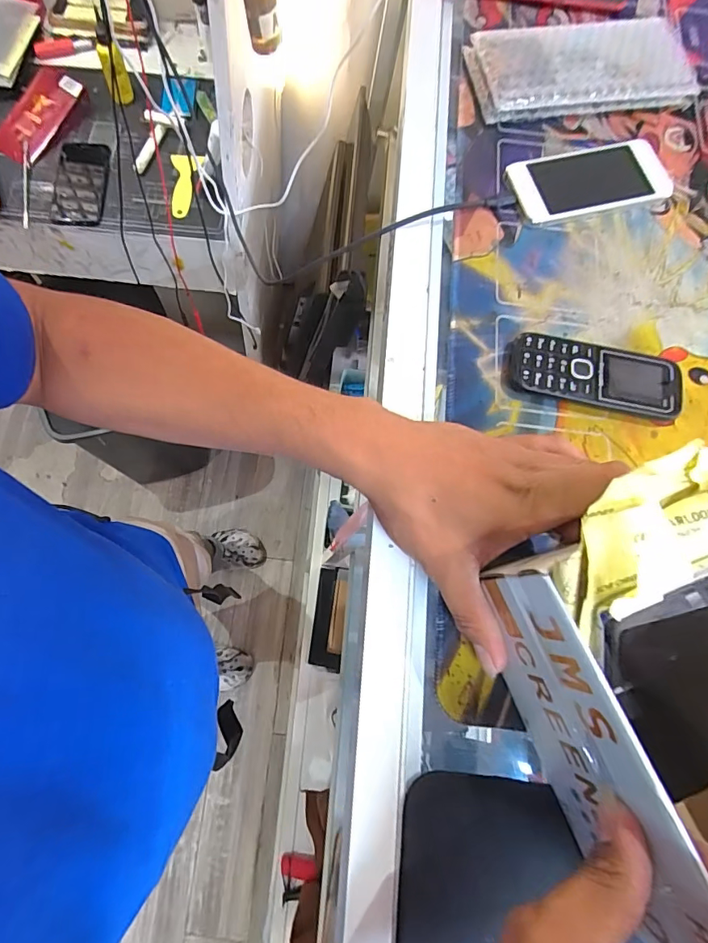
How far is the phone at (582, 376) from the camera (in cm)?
30.9
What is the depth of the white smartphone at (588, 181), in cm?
35.9
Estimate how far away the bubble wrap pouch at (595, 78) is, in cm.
38.3
